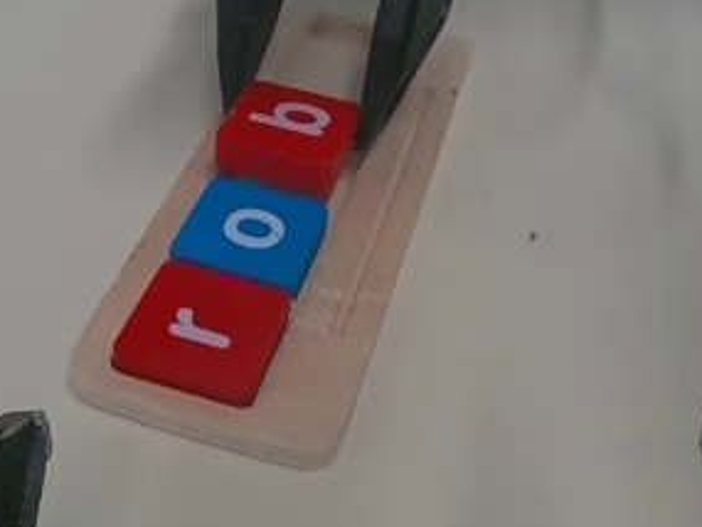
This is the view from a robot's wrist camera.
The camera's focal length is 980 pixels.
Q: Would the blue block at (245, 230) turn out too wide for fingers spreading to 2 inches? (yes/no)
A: no
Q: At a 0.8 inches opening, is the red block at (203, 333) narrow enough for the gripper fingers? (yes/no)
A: no
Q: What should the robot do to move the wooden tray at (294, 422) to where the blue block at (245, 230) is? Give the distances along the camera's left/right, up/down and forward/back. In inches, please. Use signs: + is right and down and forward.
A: (-0.5, -1.8, +1.0)
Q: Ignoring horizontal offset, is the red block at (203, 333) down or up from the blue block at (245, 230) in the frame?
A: down
